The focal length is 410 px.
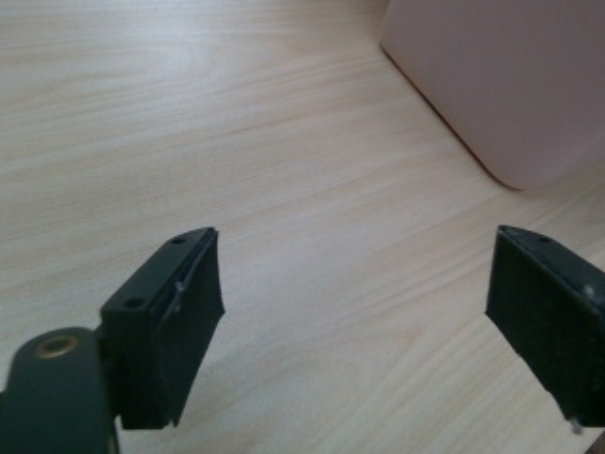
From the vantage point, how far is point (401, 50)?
25.0 cm

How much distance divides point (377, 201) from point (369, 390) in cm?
8.8

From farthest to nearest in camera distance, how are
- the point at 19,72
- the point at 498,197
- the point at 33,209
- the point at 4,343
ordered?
1. the point at 498,197
2. the point at 19,72
3. the point at 33,209
4. the point at 4,343

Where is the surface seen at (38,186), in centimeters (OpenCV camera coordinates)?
(-10.2, -1.6, 16.1)

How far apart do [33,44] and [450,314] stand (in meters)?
0.23

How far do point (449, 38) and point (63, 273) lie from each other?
21.5cm

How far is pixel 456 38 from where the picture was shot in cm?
21.5

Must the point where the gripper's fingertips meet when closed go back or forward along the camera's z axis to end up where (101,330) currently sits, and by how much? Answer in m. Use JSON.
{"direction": "back", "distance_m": 0.044}

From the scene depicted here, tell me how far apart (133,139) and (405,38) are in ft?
0.55

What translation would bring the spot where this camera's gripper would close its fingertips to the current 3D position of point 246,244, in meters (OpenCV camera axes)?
(-0.036, 0.000, 0.057)

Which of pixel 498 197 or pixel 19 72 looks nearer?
pixel 19 72

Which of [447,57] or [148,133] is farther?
[447,57]

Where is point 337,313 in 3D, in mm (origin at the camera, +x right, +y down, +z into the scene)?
(14, 35, 164)

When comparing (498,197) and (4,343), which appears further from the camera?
(498,197)

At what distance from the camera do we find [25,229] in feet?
0.50

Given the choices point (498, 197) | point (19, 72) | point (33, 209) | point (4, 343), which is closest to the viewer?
point (4, 343)

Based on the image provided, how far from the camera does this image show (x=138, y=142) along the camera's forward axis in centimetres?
18.3

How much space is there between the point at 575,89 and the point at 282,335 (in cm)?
16.5

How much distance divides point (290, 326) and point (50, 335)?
0.10m

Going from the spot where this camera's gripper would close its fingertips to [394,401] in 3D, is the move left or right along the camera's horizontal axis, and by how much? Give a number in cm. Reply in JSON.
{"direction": "right", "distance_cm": 2.1}

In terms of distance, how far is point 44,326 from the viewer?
0.14 metres

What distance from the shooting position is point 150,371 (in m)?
0.07

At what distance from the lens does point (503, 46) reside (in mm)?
196

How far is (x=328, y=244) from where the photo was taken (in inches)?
7.08

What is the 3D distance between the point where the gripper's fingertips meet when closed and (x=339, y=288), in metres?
0.06

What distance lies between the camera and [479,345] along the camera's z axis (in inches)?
6.79

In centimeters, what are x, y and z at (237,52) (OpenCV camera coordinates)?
(-3.6, -9.8, 23.0)
